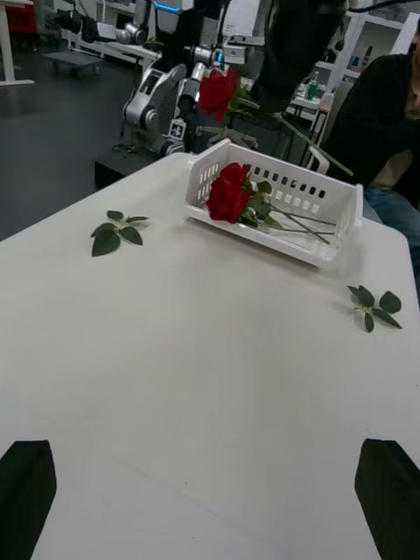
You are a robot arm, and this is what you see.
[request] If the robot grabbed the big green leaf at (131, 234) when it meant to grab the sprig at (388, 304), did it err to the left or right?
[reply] Left
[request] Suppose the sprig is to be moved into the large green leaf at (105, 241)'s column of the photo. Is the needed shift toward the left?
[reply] Yes
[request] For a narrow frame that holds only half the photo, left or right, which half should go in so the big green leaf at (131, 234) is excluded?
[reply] Right
